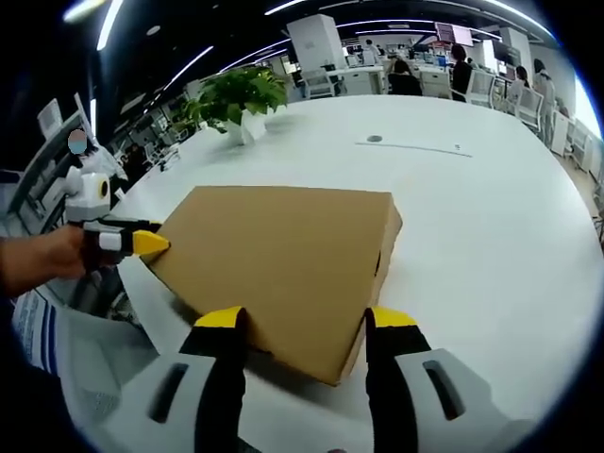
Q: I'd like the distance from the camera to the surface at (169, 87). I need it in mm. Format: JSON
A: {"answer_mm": 4321}
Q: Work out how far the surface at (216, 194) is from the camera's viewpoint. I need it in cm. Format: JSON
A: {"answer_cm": 24}
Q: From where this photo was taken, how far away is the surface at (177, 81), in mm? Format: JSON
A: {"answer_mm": 4391}
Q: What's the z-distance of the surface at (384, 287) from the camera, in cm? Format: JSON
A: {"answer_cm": 20}
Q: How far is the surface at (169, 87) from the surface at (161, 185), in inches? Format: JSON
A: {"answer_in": 268}
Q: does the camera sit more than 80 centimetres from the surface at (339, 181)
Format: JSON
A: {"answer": false}
